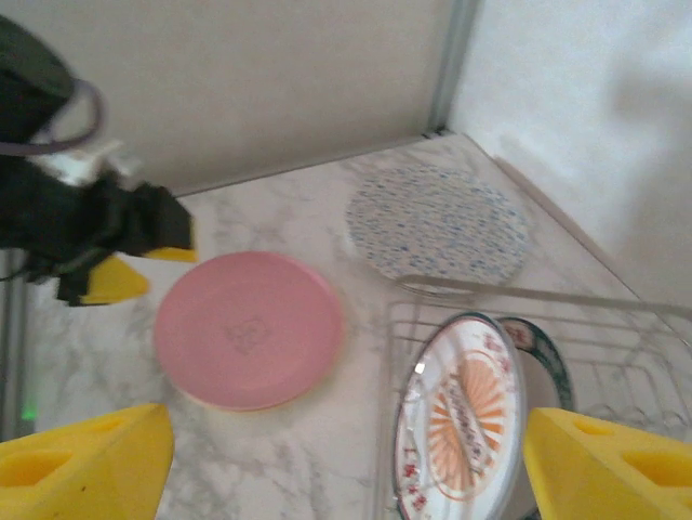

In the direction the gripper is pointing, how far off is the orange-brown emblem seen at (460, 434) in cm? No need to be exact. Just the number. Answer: 17
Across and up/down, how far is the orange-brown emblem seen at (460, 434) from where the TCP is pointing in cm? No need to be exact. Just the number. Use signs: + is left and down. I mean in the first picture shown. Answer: (-9, 18)
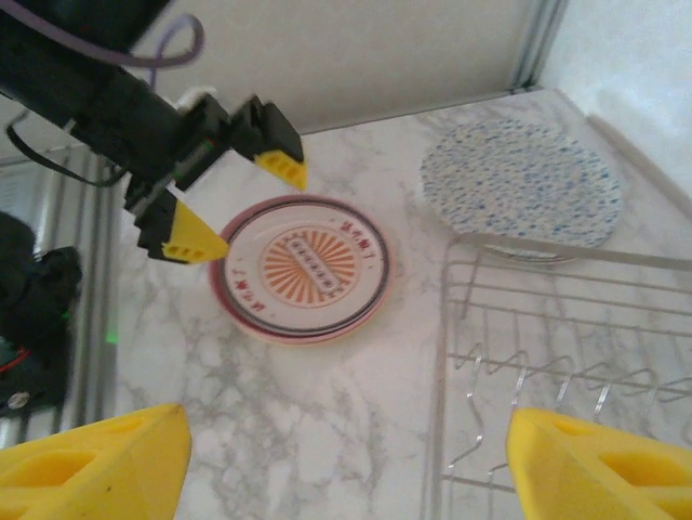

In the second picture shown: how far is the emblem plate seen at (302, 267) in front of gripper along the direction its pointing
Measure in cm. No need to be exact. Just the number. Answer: 36
